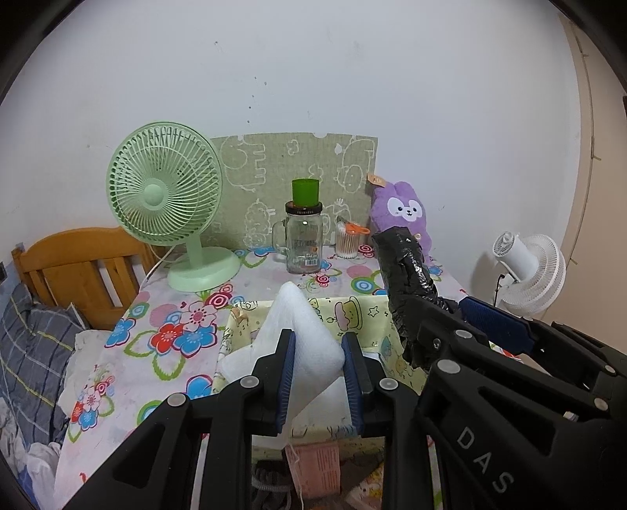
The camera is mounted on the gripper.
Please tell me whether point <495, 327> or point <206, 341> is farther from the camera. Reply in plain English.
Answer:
My answer is point <206, 341>.
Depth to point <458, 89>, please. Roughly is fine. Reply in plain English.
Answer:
Point <458, 89> sits about 43cm away.
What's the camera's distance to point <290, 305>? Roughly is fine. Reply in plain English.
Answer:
14cm.
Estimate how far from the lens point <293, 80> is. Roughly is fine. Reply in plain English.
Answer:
41cm or so.
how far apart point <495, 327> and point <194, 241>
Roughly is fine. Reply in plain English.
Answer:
Looks like 51cm.
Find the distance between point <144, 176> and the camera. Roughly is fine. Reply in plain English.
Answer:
I'd estimate 27cm.
